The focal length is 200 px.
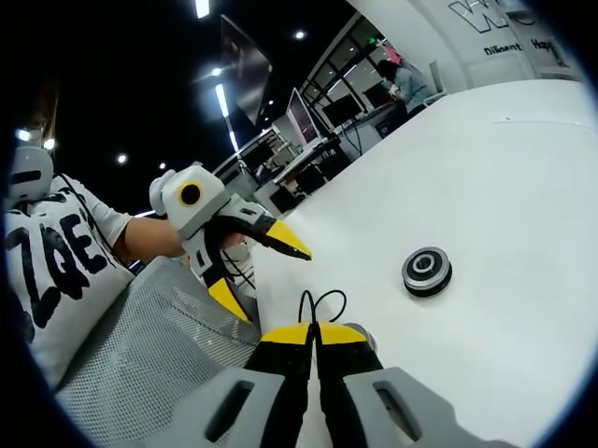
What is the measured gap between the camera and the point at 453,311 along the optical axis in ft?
0.345

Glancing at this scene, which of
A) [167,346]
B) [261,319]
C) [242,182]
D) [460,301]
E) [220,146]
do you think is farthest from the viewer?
[242,182]

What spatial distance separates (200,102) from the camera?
2.450 m

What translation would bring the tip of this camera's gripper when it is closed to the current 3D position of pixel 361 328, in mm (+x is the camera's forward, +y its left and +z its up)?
(10, -37, -14)

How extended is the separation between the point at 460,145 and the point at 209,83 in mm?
3386

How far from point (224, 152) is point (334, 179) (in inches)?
191.84

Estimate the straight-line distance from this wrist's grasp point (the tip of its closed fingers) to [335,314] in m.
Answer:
0.069

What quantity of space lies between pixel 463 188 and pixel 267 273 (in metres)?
0.356

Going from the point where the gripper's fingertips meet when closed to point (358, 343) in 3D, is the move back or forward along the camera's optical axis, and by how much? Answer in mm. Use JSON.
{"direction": "back", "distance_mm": 48}

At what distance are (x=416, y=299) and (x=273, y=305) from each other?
0.648 feet

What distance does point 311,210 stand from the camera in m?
0.507

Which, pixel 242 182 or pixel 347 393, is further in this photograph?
pixel 242 182

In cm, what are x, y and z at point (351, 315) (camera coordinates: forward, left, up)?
(17.2, -4.2, -8.1)

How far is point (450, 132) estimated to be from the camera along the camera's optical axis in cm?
32.9

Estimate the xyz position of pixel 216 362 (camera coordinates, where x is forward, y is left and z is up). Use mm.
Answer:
(174, 106, -155)

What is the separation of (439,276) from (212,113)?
4080mm

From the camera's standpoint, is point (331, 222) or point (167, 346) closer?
point (167, 346)

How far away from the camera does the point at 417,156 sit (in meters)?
0.348

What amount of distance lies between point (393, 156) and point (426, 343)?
0.446m

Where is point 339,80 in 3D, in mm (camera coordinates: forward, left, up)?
(3242, -668, 3122)

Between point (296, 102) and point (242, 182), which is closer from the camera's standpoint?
point (296, 102)

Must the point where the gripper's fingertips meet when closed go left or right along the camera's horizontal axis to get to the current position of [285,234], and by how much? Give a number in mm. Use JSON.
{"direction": "left", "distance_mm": 25}

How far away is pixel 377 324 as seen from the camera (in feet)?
0.476

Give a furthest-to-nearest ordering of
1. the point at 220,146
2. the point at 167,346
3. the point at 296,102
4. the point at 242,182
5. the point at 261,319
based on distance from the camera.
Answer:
the point at 242,182 → the point at 220,146 → the point at 296,102 → the point at 261,319 → the point at 167,346

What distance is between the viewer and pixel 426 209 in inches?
8.39

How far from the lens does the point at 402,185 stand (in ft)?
0.987

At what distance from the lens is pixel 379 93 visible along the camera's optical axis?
7.990 feet
